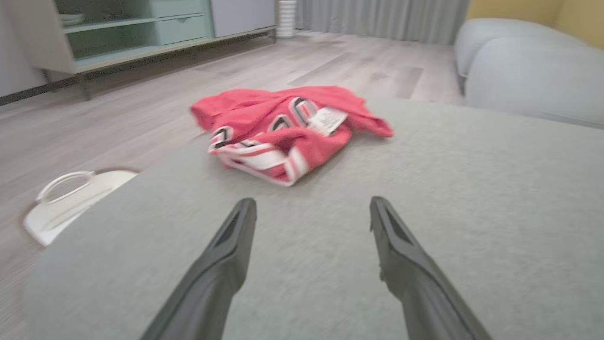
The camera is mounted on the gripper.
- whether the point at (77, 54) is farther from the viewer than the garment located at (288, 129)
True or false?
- True
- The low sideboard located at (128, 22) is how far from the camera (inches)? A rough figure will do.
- 63 in
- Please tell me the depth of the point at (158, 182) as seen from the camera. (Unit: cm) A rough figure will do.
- 28 cm
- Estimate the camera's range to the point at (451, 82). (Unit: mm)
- 1900 mm
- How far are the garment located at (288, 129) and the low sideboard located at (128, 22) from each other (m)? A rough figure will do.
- 1.81 m
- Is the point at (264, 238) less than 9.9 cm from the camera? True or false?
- False
